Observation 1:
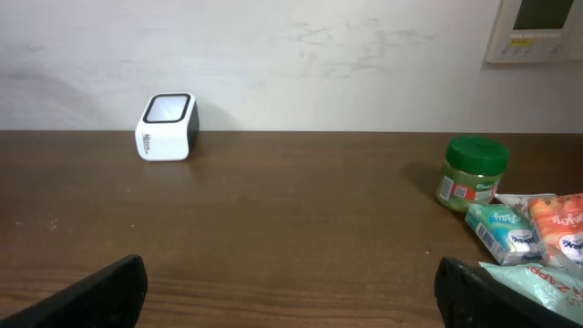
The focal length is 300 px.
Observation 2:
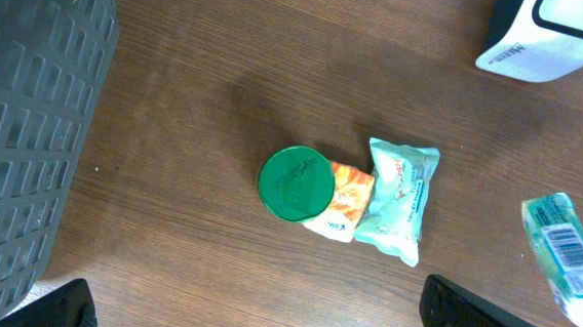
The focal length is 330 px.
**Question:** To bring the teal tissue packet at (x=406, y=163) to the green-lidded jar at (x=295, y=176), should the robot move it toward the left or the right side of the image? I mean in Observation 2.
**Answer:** left

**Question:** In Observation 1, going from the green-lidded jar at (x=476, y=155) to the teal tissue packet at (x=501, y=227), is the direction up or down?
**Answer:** down

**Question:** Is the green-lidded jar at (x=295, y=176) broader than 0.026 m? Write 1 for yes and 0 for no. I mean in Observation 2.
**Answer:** 1

